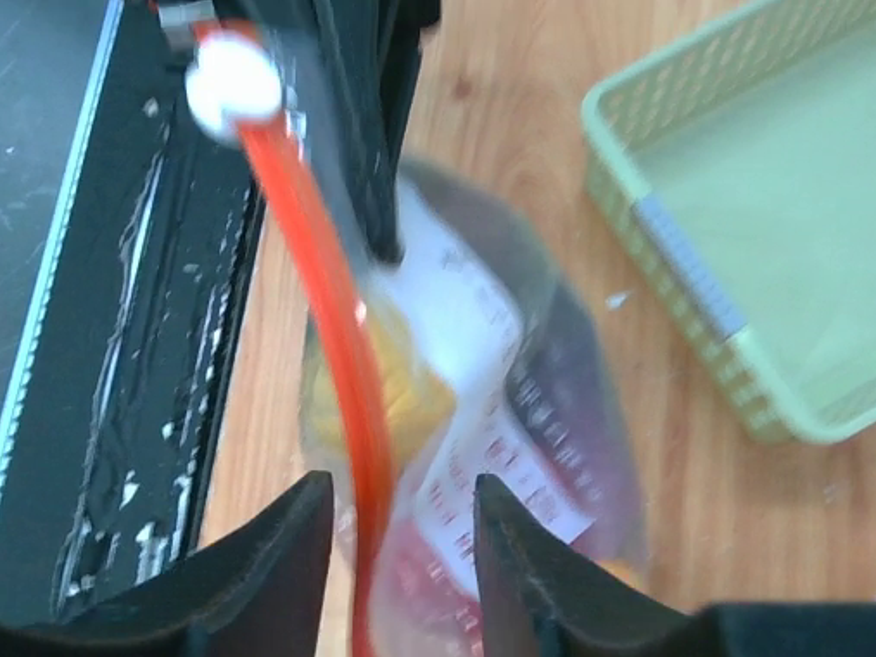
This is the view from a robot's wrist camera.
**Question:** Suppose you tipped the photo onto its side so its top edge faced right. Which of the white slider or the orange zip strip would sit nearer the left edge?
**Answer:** The orange zip strip

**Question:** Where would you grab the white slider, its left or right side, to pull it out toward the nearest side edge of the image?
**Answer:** Left

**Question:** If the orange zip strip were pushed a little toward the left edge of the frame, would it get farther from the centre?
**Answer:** Yes

